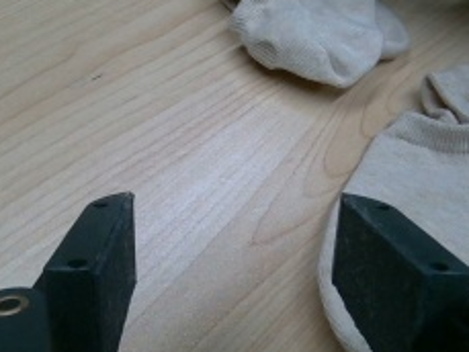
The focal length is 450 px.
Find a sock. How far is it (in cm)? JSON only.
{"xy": [314, 25], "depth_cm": 21.2}
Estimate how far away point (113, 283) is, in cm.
8.3
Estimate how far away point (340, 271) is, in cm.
9.9
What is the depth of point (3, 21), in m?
0.226
